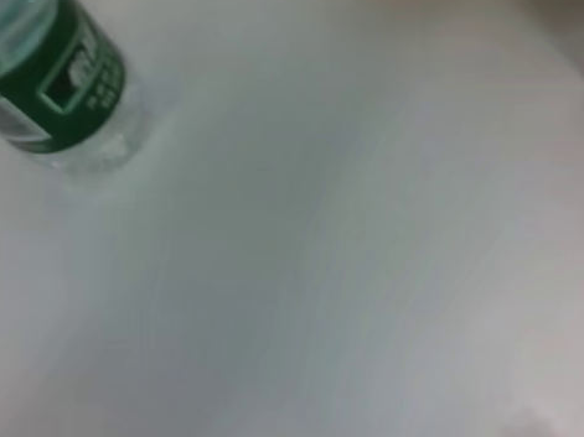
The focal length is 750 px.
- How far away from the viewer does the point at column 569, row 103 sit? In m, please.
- 0.286 metres
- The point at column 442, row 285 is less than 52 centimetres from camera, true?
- yes
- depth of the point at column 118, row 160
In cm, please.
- 32.0 centimetres
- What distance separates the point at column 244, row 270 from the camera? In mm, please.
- 293 millimetres
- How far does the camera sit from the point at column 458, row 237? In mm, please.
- 278 millimetres
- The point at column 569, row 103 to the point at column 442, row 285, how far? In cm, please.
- 8.5 centimetres
